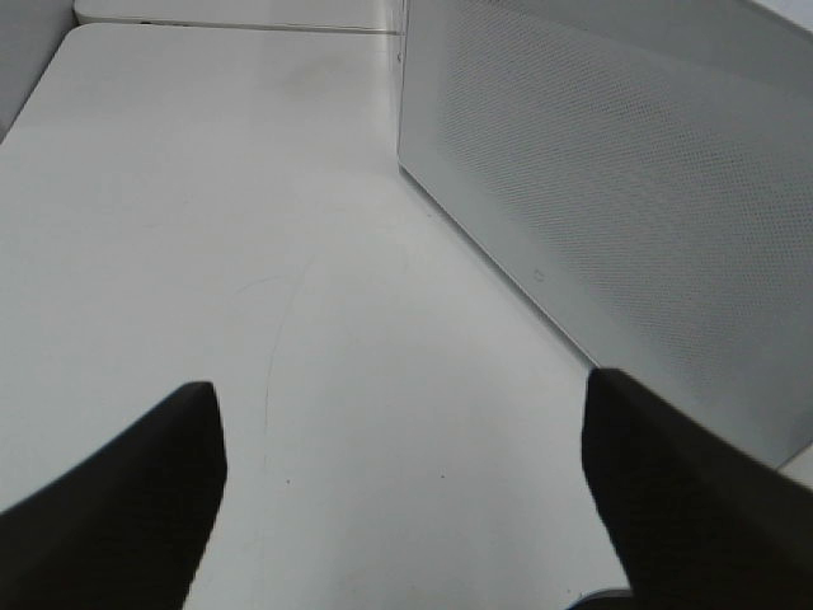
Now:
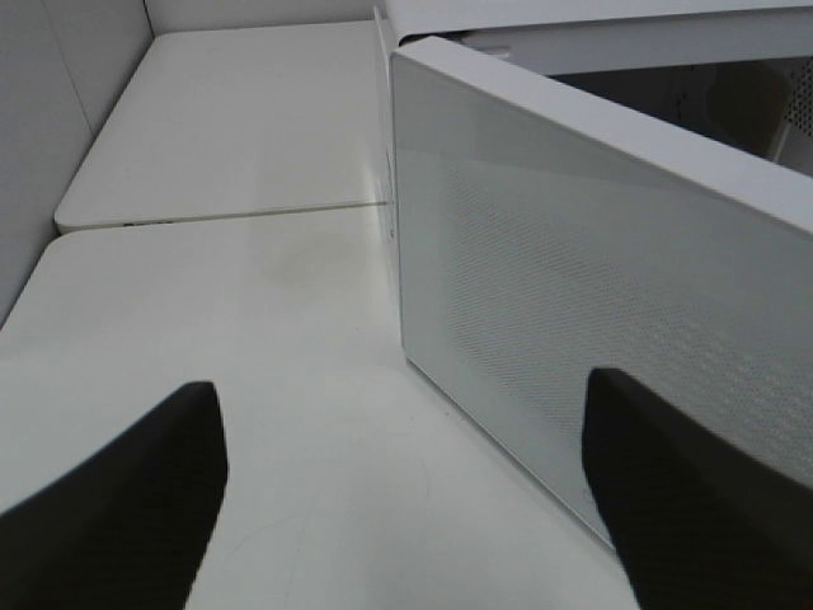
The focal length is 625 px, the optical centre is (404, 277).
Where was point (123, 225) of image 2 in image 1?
[141, 23]
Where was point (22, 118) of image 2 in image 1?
out of view
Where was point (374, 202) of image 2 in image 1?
[384, 31]
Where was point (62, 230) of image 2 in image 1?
[81, 20]
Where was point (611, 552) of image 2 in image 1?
[551, 327]
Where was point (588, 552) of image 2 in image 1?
[532, 325]
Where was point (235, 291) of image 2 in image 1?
[246, 94]
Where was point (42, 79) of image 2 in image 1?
out of view
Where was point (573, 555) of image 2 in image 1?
[519, 326]
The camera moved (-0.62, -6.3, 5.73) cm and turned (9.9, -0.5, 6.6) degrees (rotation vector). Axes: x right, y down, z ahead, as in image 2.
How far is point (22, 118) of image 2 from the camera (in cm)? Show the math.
Same point in image 1: out of view, so can't triangulate
Depth by eye ≈ 61.8 cm
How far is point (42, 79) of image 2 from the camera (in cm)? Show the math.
Same point in image 1: out of view, so can't triangulate
Depth by eye ≈ 67.1 cm
